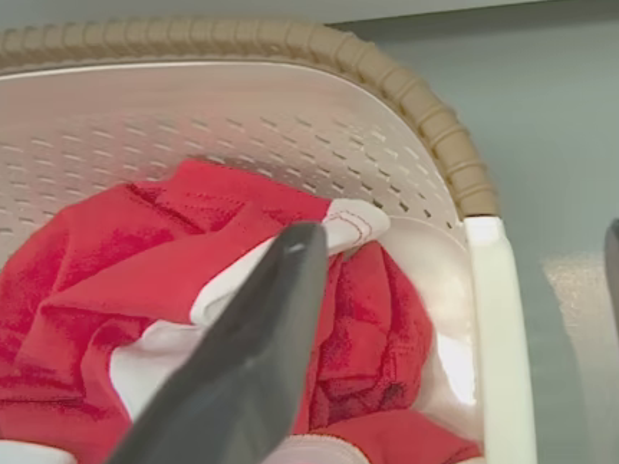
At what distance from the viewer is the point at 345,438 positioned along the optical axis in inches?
8.95

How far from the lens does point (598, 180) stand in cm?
28.9

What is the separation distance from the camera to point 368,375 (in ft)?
0.769

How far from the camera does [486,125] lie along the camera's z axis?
318mm

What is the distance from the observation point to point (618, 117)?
0.292m

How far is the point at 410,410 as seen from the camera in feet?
0.773
